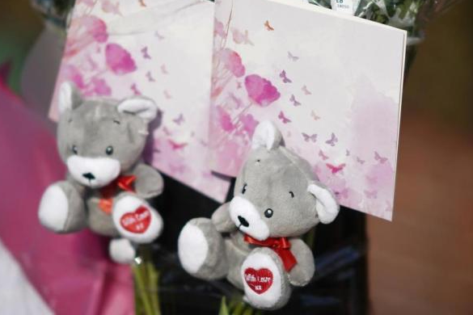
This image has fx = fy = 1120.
Say whether the pink butterfly print card seen at (147, 60) is located less than 60 centimetres from the camera that shot this.
no
Judge whether the red ribbon bow seen at (277, 248) lies more than 200 centimetres away from the camera.
no
How far is it from the pink butterfly print card seen at (147, 60) over to the grey teddy bear seen at (262, 224)? No need to be exact. Spell it out.
eighteen centimetres
Depth of the grey teddy bear seen at (262, 224) from the viewer? No need to be exact. Spell it out.
eighty centimetres
How distant is the spot at pixel (255, 69) from the red ribbon bow seen at (277, 248)? No need to be exact. Spell it out.
thirteen centimetres
Depth reading at the spot at pixel (251, 54)? No need to be exact. Spell it out.
eighty-three centimetres
